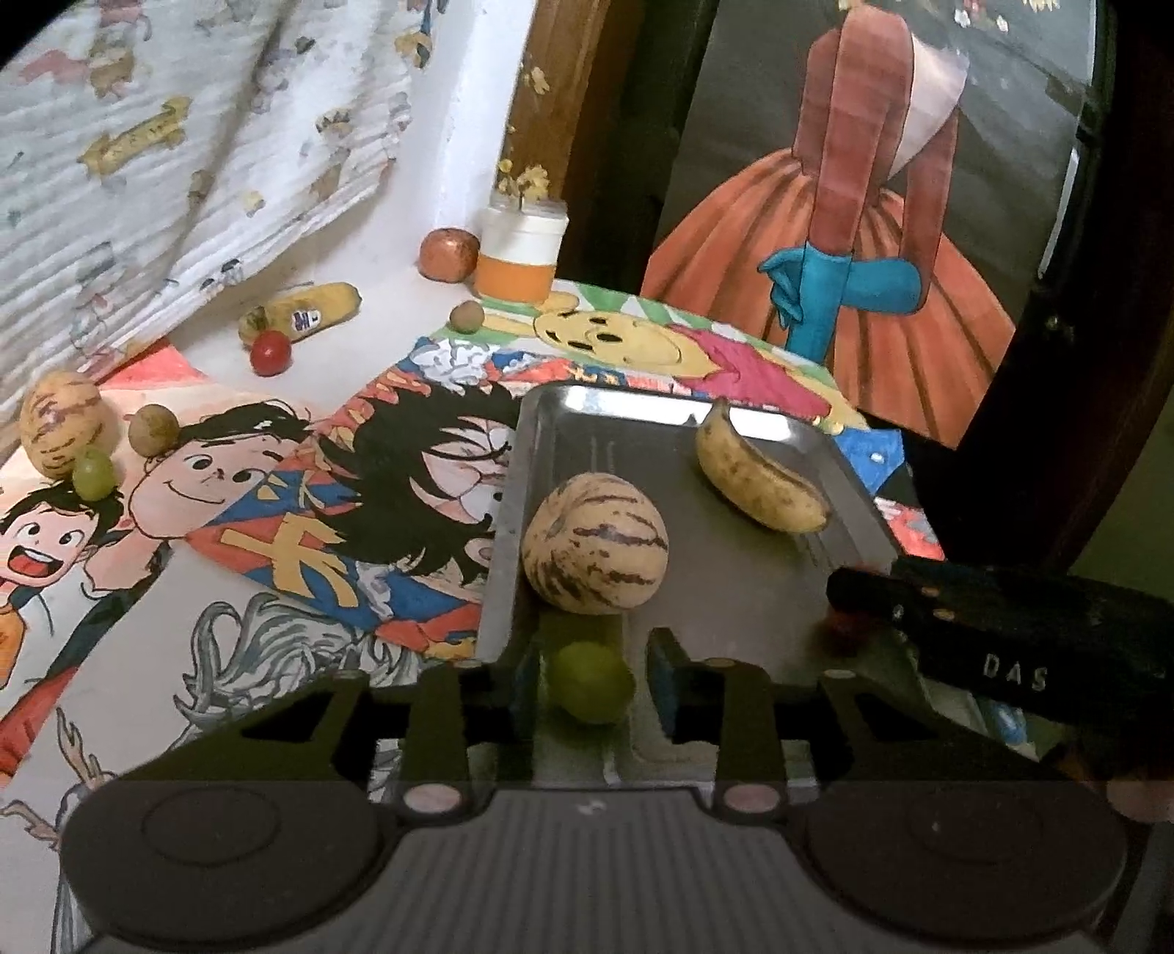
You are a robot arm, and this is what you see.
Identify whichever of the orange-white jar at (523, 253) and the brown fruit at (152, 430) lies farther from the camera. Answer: the orange-white jar
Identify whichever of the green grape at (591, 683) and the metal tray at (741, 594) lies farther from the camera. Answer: the metal tray
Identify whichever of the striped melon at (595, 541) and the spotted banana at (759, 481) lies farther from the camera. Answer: the spotted banana
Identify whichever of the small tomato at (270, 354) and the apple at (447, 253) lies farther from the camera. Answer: the apple
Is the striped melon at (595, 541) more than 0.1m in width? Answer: nope
